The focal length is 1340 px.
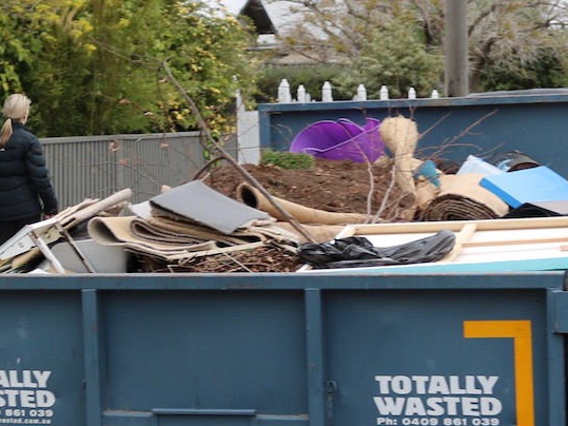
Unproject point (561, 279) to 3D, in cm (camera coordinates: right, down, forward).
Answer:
(96, 23, 468)

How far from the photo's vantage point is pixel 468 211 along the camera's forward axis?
686 cm

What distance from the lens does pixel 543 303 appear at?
15.6 ft

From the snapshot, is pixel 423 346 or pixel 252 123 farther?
pixel 252 123

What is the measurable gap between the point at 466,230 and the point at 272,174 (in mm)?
2091

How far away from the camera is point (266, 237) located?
5898mm

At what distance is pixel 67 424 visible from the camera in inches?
209

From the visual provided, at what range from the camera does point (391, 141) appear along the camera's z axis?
7957mm

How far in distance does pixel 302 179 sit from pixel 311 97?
1013 inches

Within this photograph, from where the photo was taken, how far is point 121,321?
5220mm

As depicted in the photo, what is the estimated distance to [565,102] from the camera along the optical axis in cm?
901

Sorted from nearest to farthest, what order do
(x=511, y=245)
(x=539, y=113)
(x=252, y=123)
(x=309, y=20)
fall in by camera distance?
(x=511, y=245), (x=539, y=113), (x=252, y=123), (x=309, y=20)

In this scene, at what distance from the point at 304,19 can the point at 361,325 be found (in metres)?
40.8

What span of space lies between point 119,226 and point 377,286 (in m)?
1.51

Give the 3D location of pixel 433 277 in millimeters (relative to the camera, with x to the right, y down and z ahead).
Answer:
(535, 232, 4805)

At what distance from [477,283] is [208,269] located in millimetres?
1241

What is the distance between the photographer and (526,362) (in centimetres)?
479

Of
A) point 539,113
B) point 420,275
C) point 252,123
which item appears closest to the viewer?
point 420,275

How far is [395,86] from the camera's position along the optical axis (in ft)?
121

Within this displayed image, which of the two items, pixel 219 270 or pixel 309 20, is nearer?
pixel 219 270

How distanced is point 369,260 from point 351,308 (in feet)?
2.01

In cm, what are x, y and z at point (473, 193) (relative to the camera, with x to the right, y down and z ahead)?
(101, -10, 721)
